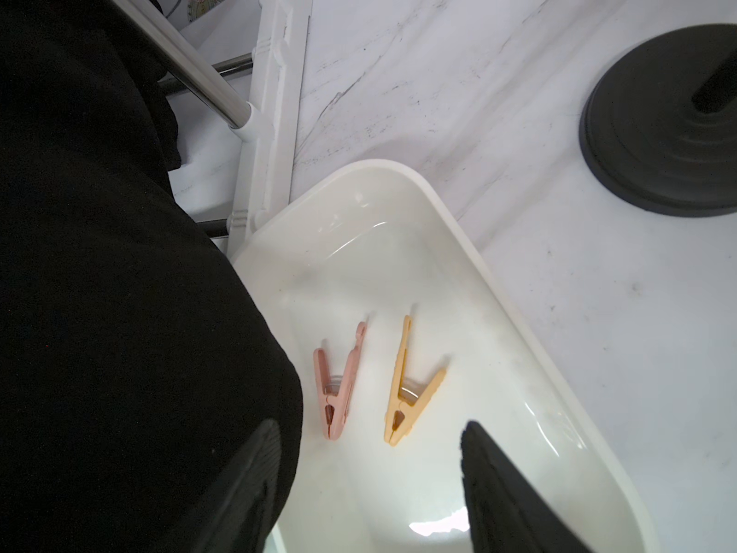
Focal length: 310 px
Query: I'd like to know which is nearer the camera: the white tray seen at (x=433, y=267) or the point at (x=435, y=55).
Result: white tray seen at (x=433, y=267)
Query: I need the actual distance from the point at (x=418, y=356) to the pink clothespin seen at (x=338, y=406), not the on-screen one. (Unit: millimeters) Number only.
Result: 65
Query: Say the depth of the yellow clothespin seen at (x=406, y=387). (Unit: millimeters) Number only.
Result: 217
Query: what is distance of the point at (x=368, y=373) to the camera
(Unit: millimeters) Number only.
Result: 228
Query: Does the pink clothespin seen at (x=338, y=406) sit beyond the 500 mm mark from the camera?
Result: No.
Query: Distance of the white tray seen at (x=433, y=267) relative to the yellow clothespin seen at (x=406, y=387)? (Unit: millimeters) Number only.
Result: 81
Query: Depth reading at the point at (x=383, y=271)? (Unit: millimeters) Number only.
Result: 237
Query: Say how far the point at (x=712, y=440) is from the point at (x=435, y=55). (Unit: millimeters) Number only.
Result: 301
